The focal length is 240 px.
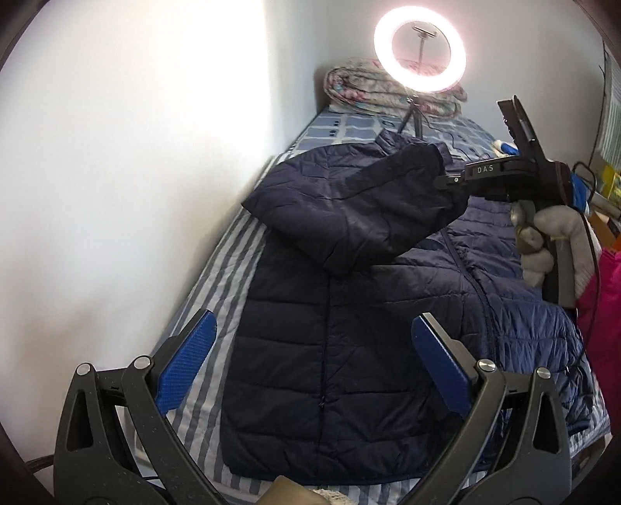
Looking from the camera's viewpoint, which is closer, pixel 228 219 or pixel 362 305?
pixel 362 305

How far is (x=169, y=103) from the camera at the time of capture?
25.1cm

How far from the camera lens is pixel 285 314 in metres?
0.275

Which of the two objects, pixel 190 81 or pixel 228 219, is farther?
pixel 228 219

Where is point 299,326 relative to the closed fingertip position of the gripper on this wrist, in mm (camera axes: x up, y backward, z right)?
(-56, -134, -13)

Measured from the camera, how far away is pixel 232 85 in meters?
0.390

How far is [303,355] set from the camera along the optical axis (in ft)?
0.789

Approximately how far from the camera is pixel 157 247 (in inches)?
11.53

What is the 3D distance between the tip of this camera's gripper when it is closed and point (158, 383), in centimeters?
8.9

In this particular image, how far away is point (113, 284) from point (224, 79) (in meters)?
0.401

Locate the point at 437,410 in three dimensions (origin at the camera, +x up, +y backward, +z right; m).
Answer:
(-0.169, -0.180, 0.131)

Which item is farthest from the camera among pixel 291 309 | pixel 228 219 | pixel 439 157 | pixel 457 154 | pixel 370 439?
pixel 457 154

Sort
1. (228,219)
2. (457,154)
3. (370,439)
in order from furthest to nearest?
(457,154)
(228,219)
(370,439)

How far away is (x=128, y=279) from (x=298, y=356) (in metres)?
0.233

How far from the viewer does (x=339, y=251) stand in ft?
0.959

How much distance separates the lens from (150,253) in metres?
0.279

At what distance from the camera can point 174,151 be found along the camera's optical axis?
29.4cm

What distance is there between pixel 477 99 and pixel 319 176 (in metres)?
1.545

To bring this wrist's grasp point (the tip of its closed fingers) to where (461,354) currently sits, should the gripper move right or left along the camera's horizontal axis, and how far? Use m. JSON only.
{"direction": "right", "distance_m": 0.057}

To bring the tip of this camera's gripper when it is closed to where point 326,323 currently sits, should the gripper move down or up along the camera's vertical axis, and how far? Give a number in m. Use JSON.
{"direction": "down", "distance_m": 0.053}

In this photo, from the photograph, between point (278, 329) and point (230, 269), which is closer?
point (278, 329)

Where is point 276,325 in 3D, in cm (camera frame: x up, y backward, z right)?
(-9.0, -26.4, -4.0)

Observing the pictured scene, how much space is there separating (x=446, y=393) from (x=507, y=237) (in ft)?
1.418

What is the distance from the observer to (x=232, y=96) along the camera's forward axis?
1.313 feet

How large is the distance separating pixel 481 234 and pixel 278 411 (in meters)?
0.421

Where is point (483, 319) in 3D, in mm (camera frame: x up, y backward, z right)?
(-84, -216, 200)

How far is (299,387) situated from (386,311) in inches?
5.13
